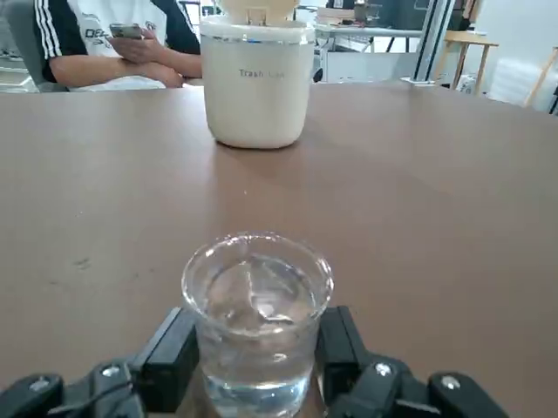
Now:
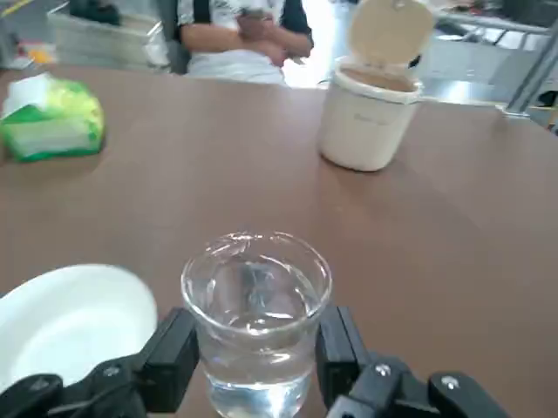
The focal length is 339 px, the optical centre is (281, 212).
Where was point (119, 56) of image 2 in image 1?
out of view
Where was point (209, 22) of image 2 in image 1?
[85, 54]
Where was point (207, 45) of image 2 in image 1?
[84, 76]
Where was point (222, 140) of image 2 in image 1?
[79, 147]
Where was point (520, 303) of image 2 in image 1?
[511, 253]
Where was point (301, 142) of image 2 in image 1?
[190, 134]
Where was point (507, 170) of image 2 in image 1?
[435, 125]
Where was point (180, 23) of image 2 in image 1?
[47, 57]
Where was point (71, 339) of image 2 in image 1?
out of view
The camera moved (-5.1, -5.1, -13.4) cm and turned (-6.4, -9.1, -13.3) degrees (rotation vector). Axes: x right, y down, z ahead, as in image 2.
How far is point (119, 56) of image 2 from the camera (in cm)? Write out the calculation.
Same point in image 1: out of view, so can't triangulate
Depth by eye ≈ 151.0 cm
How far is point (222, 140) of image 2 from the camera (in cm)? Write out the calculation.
Same point in image 1: (79, 147)
Lens distortion: small
Without the rotation = (79, 147) rotated by (6.4, 9.1, 13.3) degrees = (164, 76)
Shift in y = 76 - 140 = -64 px
Pixels from centre = 76 - 212 = -136 px
Depth = (focal length × move down - pixels from centre × move ahead) / shift = (339 × (-5.1) - (-136) × (-13.4)) / (-64) = (-1728.9 - 1822.4) / (-64) = -3551.3 / (-64) = 55.5 cm
